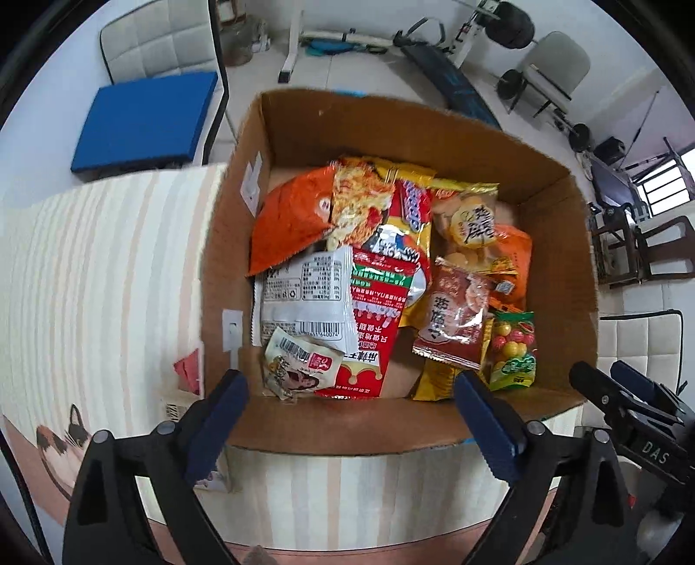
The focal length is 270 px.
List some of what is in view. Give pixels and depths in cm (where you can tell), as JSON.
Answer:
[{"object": "striped tabletop", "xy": [108, 278]}, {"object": "small white packet", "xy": [299, 363], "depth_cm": 20.3}, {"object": "cardboard box", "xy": [560, 217], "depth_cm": 22.4}, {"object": "red scrap", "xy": [189, 370], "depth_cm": 21.1}]

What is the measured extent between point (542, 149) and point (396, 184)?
1.960 meters

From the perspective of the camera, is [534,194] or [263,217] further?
[534,194]

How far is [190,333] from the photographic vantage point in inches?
9.14

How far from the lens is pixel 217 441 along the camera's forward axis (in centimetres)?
7.5

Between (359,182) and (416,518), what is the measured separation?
38.9 centimetres

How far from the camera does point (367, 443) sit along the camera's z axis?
14.6 centimetres

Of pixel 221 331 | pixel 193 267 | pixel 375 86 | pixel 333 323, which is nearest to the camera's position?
pixel 221 331

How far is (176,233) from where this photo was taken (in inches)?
9.53

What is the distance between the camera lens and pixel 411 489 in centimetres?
24.2

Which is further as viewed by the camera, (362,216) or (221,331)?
(362,216)

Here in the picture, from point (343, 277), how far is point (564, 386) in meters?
0.259

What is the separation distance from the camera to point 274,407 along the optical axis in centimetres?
19.8

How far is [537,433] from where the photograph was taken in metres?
0.061

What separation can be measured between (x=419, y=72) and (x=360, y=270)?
181.0 cm

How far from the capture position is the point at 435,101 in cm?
121.1

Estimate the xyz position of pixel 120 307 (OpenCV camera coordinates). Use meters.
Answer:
(-0.261, 0.014, 0.221)

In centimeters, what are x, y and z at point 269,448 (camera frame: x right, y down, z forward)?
(-4.5, 8.8, 12.9)
